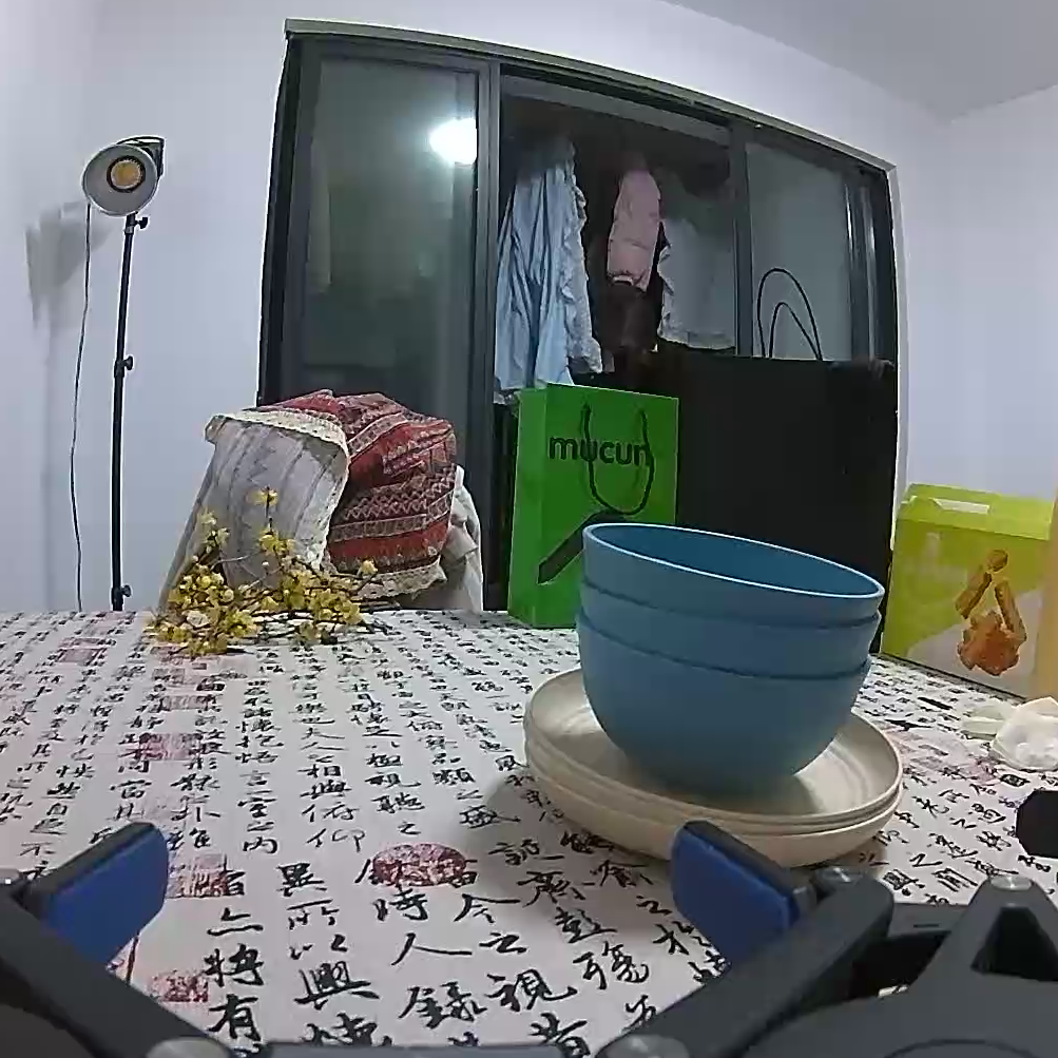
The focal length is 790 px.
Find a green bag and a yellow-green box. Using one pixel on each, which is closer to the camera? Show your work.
Green bag: pixel (595, 454), depth ~ 85.4 cm
Yellow-green box: pixel (969, 554), depth ~ 67.5 cm
Compare the depths: 67.5 < 85.4
Answer: yellow-green box
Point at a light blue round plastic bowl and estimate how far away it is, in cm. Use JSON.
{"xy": [648, 563], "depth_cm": 31.5}
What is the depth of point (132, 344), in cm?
196.3
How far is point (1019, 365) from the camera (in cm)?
234.1
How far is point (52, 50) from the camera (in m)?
1.438
